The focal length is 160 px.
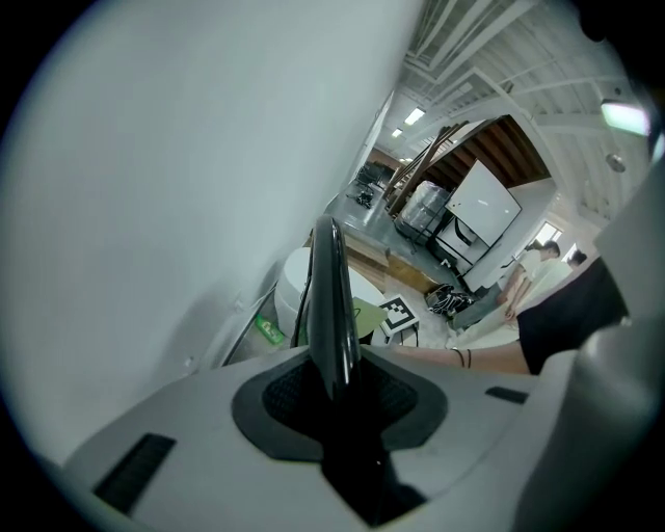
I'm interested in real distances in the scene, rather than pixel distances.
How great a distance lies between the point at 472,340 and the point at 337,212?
7.851ft

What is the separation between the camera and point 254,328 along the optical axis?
0.954 metres

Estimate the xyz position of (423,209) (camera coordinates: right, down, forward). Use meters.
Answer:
(1.599, -1.071, 2.529)

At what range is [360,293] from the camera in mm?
907

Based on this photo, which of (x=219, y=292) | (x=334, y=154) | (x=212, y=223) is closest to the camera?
(x=212, y=223)

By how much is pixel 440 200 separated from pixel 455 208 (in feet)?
1.513

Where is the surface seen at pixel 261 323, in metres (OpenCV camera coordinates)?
(-0.494, 0.372, 0.968)

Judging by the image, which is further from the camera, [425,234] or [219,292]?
[425,234]

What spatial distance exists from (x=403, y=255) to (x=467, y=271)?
1592 millimetres

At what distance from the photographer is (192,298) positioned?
30.7cm

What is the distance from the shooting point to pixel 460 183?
5.838ft

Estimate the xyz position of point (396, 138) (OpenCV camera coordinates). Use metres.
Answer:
(2.224, -4.713, 4.526)

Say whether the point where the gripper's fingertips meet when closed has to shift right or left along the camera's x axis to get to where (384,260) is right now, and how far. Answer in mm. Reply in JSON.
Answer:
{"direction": "right", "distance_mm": 642}

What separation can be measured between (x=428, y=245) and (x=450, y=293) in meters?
1.438

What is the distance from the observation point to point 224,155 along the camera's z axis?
21.9 cm

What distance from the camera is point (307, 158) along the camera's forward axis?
59.9cm

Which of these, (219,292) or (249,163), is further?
(219,292)

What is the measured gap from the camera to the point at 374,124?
2003 mm

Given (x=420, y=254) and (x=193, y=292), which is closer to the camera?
(x=193, y=292)

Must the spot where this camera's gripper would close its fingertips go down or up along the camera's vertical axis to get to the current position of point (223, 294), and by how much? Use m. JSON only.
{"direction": "down", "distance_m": 0.036}

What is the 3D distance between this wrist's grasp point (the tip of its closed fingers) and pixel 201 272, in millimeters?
389

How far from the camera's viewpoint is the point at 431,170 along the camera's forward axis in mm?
2777

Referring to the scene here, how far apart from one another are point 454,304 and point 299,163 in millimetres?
2440

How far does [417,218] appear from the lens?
8.638 feet

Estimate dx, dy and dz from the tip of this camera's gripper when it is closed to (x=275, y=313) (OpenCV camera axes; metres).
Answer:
(-0.433, 0.270, 0.959)

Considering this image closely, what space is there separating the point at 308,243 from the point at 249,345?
1.196 metres

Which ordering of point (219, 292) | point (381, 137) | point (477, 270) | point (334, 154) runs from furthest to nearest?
point (381, 137) → point (477, 270) → point (334, 154) → point (219, 292)
